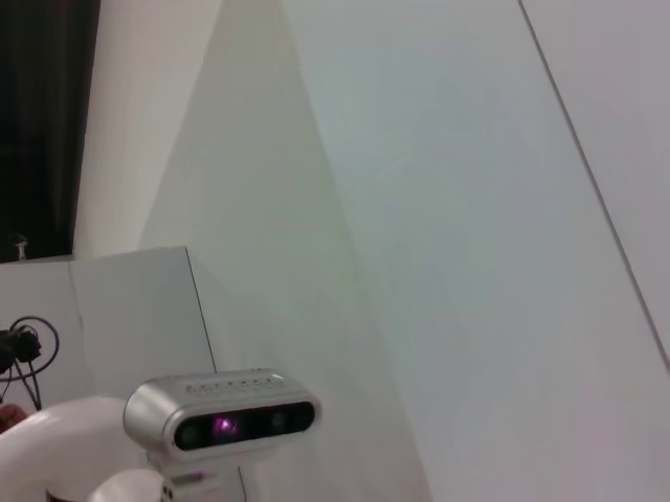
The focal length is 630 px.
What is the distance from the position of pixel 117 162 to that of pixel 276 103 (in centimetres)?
181.4

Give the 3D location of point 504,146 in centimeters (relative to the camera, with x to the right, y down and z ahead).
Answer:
(16.0, -10.5, 62.9)

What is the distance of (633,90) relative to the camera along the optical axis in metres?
0.501

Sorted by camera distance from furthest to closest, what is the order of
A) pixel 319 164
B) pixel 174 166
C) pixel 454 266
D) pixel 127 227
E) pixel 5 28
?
pixel 5 28 > pixel 127 227 > pixel 174 166 > pixel 319 164 > pixel 454 266

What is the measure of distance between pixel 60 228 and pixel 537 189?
4.149 metres

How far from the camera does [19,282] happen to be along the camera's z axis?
1.925 metres

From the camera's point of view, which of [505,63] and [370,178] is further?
[370,178]

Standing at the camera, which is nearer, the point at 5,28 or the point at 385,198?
the point at 385,198

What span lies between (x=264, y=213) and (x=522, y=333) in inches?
32.29

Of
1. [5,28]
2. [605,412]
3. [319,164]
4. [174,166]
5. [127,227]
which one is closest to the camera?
[605,412]

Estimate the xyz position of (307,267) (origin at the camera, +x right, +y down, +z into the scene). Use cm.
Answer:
(-6.5, 2.7, 117.8)

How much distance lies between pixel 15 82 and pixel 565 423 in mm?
3808

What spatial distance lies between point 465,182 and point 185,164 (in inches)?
53.11

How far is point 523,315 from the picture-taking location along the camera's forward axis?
24.44 inches

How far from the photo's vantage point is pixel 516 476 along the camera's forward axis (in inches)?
26.00

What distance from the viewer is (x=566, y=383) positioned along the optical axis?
0.581 meters

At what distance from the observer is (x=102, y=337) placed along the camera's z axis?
1.903m

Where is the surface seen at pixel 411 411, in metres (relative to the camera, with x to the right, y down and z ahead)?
(0.093, 0.211, 0.842)

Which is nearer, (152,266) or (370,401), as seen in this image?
(370,401)

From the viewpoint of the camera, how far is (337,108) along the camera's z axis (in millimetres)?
941

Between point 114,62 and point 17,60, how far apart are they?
4.082ft

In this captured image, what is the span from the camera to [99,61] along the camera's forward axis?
3016 millimetres

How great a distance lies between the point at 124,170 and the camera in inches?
105.84
